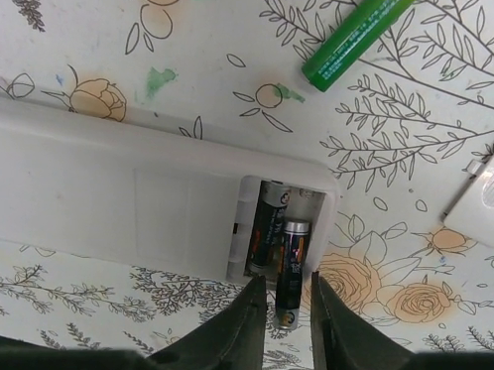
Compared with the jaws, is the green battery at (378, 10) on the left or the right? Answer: Right.
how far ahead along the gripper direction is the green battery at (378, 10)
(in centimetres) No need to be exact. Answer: 3 cm.
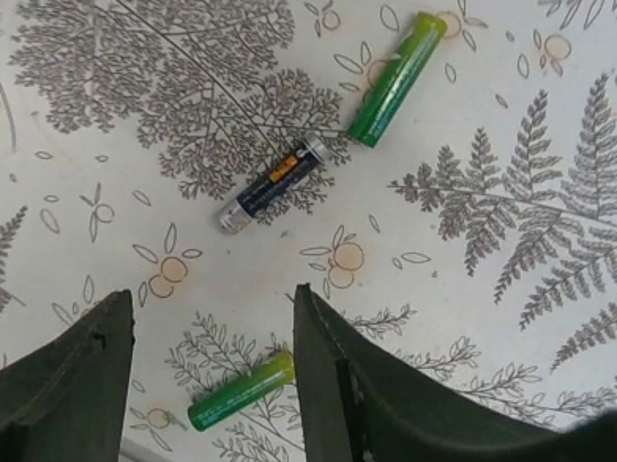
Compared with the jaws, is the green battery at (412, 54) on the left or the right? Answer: Right.
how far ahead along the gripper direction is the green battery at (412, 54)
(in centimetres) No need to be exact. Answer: 8 cm.
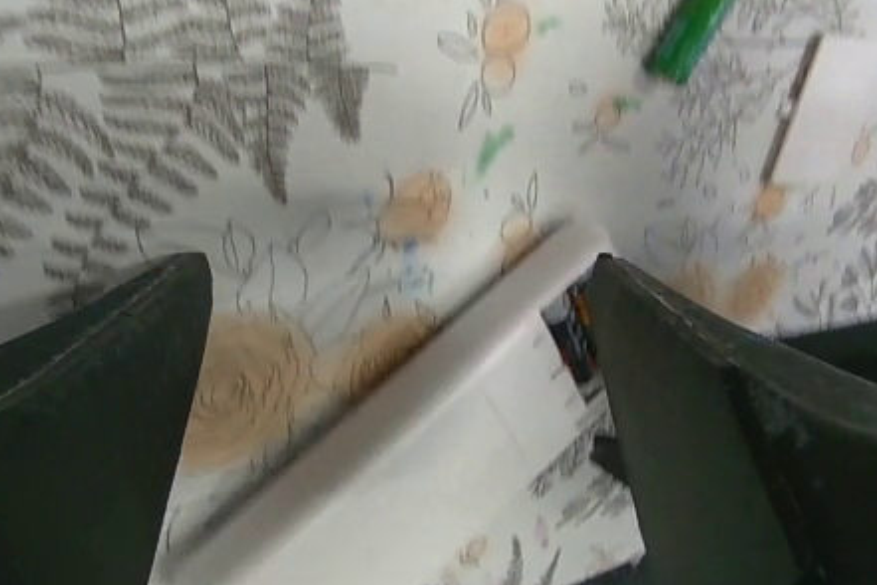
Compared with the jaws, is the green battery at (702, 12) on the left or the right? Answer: Right.
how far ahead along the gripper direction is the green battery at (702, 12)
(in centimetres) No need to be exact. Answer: 7 cm.
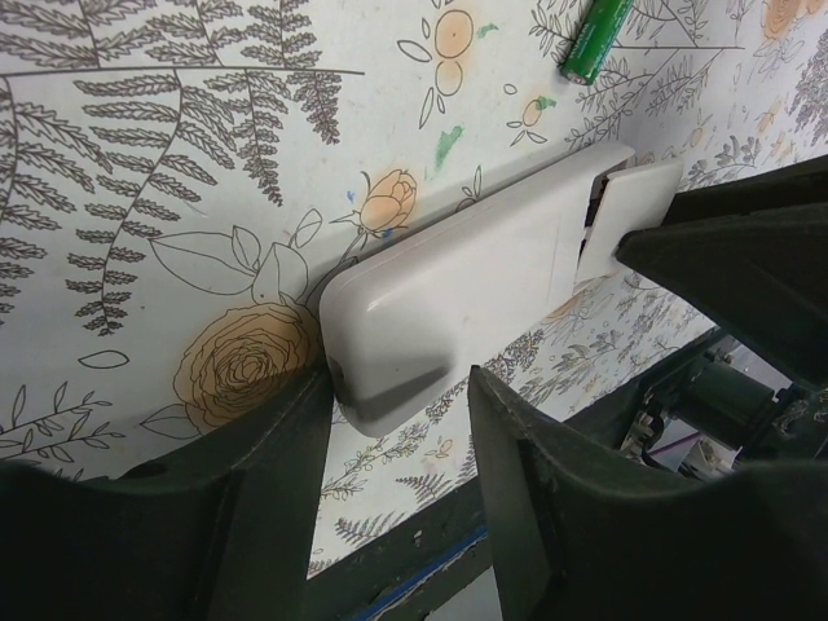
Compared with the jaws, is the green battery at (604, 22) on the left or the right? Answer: Right.
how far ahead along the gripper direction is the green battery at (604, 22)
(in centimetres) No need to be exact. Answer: 8 cm.
